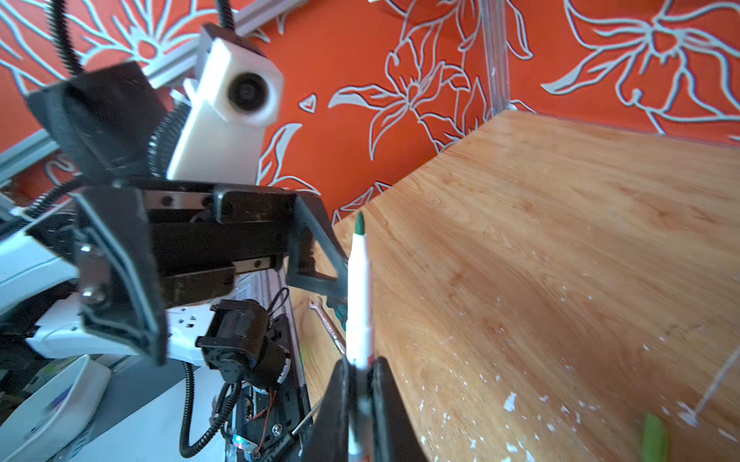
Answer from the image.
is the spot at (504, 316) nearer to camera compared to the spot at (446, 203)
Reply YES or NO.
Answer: YES
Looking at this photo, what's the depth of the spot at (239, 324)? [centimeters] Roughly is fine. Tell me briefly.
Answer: Around 35cm.
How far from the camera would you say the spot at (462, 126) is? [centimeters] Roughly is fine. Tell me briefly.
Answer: Estimated at 75cm.
